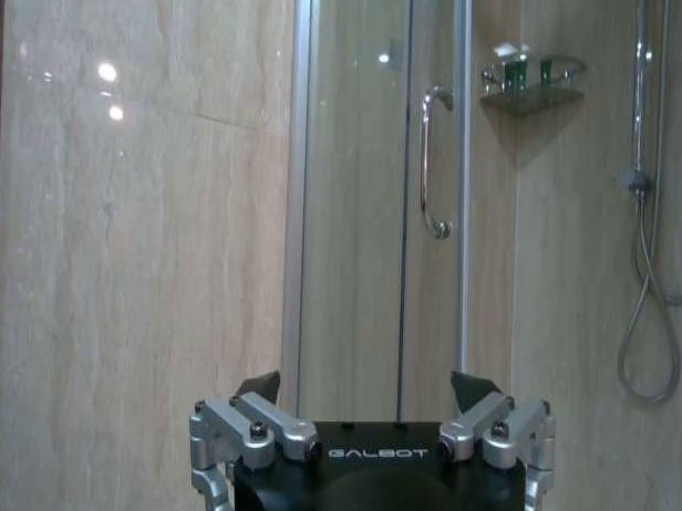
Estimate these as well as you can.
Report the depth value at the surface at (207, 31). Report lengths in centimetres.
76.6cm

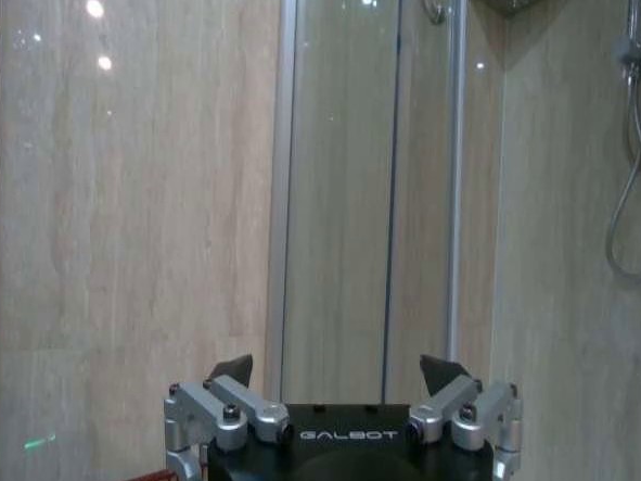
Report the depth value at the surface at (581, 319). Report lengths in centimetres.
101.2cm

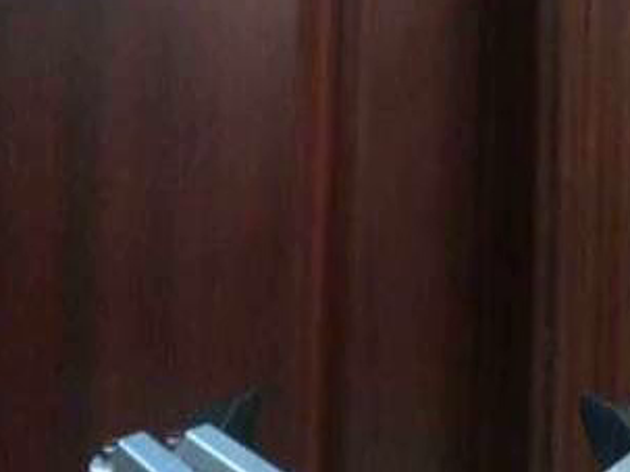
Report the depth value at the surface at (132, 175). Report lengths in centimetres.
54.0cm

